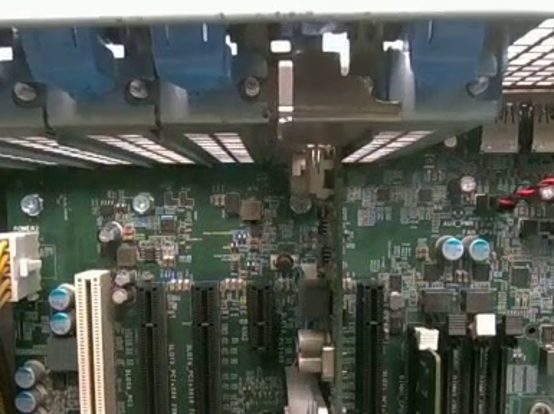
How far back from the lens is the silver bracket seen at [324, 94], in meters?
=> 0.105 meters.
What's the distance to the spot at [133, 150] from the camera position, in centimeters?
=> 15.3 centimeters.
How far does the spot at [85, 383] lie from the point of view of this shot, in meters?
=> 0.201 meters.
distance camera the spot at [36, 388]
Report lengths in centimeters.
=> 21.0 centimeters.
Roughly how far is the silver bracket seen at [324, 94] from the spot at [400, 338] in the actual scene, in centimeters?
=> 13.4 centimeters.
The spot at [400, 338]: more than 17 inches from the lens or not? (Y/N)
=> N.
